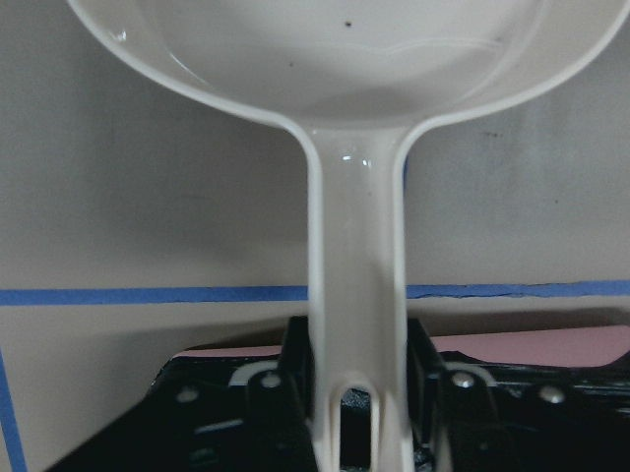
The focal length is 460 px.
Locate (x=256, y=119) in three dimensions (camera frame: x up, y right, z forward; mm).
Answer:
(38, -20, 148)

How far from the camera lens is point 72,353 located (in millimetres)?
264

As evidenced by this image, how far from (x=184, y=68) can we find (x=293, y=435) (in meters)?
0.148

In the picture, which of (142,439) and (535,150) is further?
(535,150)

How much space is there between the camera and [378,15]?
7.55 inches

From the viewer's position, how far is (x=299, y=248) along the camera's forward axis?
0.862ft

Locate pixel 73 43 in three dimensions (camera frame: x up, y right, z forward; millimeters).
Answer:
(97, -125, 230)

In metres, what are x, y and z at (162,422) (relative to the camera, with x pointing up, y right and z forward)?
(-0.040, -0.033, 0.096)

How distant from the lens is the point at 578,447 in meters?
0.093

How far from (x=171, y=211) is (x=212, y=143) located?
1.75 inches

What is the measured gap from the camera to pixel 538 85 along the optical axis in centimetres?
13.9

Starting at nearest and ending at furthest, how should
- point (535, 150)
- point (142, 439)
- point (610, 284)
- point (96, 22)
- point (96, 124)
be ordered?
1. point (142, 439)
2. point (96, 22)
3. point (96, 124)
4. point (535, 150)
5. point (610, 284)

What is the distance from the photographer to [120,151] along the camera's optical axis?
244 mm

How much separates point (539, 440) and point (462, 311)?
7.30 inches

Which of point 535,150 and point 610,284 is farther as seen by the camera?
point 610,284

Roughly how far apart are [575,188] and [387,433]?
20.4 centimetres

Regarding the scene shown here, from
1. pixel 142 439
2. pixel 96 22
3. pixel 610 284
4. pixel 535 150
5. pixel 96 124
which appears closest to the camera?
pixel 142 439

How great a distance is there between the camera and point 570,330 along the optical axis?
10.81 inches

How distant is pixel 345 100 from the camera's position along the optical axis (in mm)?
191

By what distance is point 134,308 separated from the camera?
26.3 centimetres

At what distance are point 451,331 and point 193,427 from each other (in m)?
0.214

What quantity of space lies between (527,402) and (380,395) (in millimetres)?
49
